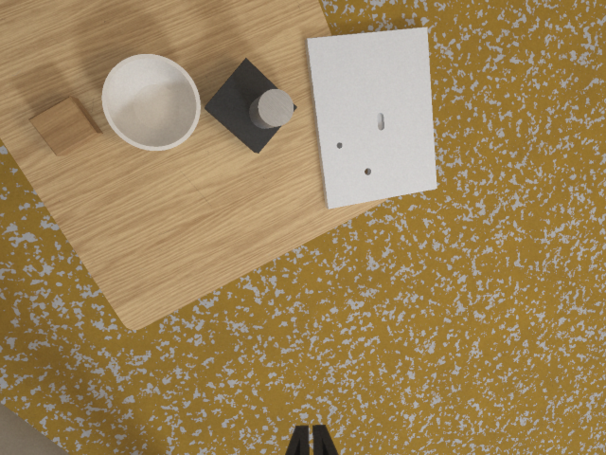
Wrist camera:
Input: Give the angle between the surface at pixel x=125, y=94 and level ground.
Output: about 53°
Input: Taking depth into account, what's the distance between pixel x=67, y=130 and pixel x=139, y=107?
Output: about 7.0cm
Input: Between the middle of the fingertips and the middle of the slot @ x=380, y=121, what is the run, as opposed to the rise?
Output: about 20.8cm
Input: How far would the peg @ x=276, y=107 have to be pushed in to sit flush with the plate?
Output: about 6.4cm
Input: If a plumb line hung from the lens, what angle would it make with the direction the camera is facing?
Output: about 18°
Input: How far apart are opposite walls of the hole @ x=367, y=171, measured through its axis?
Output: about 0.9cm
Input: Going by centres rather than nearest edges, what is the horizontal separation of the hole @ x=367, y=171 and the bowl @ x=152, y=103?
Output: about 24.0cm
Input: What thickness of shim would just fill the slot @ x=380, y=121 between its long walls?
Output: about 0.8cm
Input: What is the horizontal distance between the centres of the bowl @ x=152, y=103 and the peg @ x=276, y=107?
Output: about 10.6cm
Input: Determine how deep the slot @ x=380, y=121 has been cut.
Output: about 0.6cm
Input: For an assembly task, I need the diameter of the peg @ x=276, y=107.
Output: about 3.1cm
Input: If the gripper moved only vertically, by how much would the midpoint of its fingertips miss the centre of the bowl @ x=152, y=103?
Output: about 13.3cm
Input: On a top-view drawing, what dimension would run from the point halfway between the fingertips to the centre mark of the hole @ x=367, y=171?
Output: about 17.2cm
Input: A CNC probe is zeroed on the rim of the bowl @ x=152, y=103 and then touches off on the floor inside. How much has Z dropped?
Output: about 3.9cm
